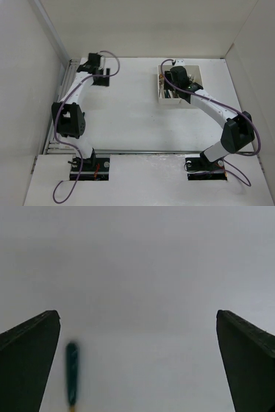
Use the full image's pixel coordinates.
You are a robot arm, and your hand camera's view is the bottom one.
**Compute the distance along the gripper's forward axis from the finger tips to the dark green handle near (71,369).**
Ignoring sideways offset, the dark green handle near (71,369) is ahead of the fingertips along the tool axis by 0.051 m.

